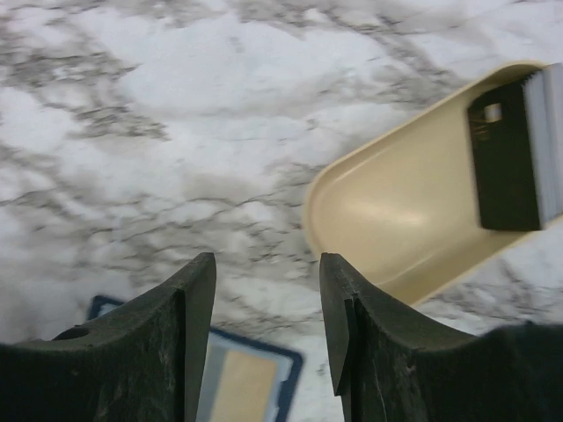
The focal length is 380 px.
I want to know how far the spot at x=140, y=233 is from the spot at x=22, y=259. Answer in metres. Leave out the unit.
0.09
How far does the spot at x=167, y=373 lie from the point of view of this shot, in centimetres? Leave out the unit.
9
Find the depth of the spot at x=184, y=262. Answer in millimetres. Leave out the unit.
275
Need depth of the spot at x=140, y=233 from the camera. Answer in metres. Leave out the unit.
0.28
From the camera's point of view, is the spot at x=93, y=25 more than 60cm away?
No
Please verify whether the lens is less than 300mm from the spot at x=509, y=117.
Yes
